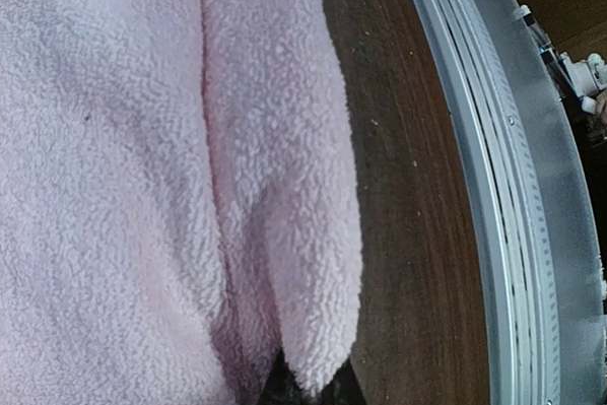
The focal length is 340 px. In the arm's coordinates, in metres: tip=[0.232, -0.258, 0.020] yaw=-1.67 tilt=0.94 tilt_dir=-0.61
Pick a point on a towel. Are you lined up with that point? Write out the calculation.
Towel: pixel (169, 240)
Spot straight below the gripper: (282, 356)
Offset right in the image ≈ -0.044 m
Offset up in the image ≈ 0.033 m
Image right, in the arm's axes = (cos(yaw), sin(yaw)) = (cos(-1.67), sin(-1.67)) = (-0.099, -0.995)
Image up, in the arm's axes = (-sin(yaw), cos(yaw)) = (0.995, -0.099)
Move = offset right · image right + offset up · image up = -0.044 · (-0.099, -0.995) + 0.033 · (0.995, -0.099) = (0.037, 0.041) m
Goal = tip + move = (0.232, -0.258) + (0.037, 0.041) = (0.269, -0.217) m
Length of the move = √(0.037² + 0.041²) = 0.055 m
Lined up (within 0.02 m)? 0.055 ≥ 0.02, so no
